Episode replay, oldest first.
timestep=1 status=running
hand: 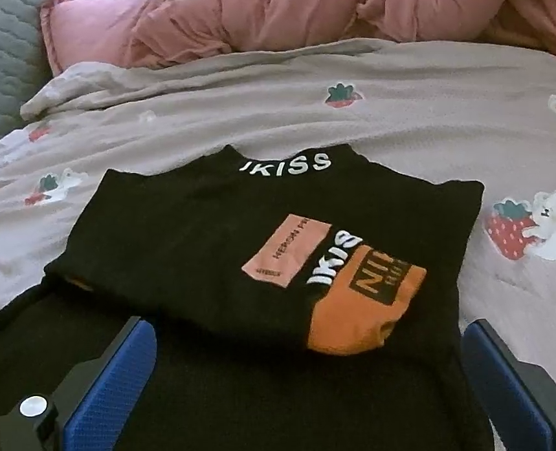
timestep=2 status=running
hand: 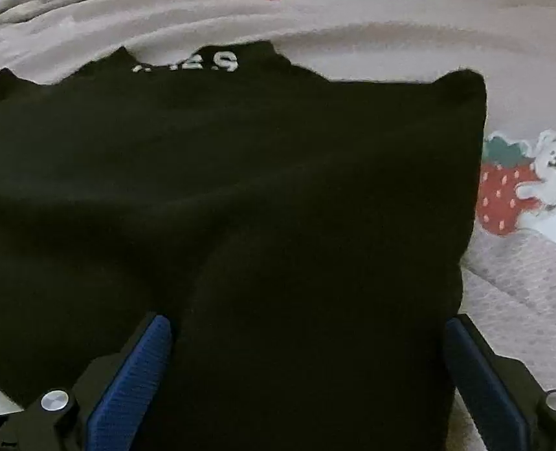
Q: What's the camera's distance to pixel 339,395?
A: 10.9 centimeters
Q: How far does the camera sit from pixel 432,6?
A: 28.6 centimeters
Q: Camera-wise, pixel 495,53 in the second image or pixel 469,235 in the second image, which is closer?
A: pixel 469,235 in the second image
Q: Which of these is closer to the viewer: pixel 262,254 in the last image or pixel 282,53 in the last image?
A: pixel 262,254 in the last image
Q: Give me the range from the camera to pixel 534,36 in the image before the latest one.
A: 45.5 centimeters
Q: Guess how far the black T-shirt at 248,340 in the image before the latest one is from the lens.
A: 23.7 centimeters
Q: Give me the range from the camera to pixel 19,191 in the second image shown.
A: 17.1 centimeters
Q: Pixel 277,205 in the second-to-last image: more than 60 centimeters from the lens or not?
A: no
